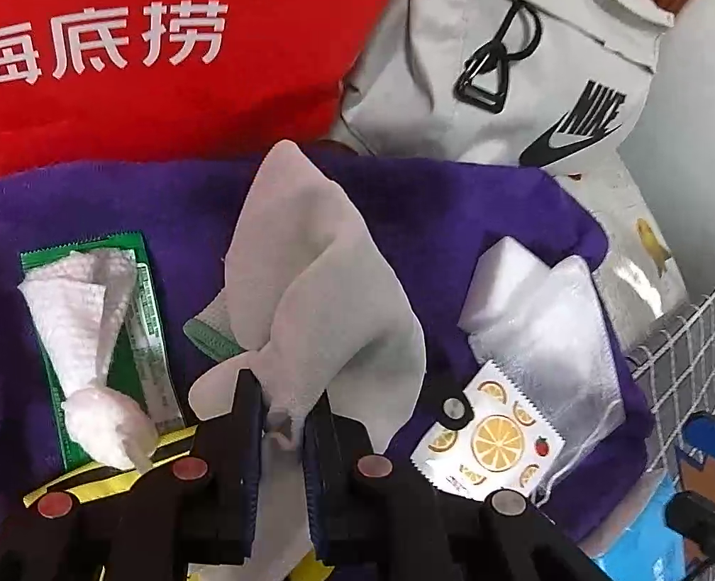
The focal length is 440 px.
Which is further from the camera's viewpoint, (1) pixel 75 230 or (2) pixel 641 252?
(2) pixel 641 252

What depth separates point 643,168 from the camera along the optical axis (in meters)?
0.53

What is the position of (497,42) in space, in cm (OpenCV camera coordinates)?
(7.8, -12.5, 19.2)

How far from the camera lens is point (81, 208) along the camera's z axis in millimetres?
147

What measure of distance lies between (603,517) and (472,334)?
0.416 ft

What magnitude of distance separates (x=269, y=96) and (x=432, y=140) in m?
0.10

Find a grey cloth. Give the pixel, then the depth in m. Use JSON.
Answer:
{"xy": [320, 277], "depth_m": 0.098}

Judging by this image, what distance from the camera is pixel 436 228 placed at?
238 mm

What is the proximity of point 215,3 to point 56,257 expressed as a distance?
0.387ft

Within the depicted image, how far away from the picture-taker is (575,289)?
0.22 m

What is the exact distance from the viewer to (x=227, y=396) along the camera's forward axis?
108 mm

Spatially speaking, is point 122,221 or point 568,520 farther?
point 568,520

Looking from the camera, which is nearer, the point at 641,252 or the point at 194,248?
the point at 194,248

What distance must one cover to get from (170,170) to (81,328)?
0.07 metres

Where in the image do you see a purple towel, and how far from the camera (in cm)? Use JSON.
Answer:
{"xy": [462, 206], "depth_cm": 24.1}

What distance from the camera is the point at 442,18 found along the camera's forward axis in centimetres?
18.3

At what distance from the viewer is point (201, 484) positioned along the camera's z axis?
7.0 cm

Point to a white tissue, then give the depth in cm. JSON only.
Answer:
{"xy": [86, 319], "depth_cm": 13.0}

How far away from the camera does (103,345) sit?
131 mm

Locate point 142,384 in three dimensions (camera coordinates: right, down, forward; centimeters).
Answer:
(-8.2, 3.8, 15.3)

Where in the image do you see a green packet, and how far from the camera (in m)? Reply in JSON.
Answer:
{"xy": [150, 319], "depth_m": 0.162}
